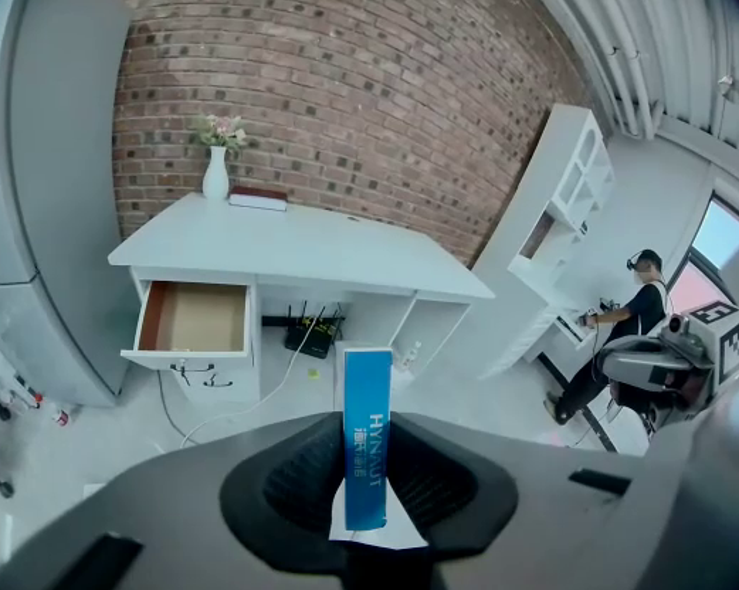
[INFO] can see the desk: yep
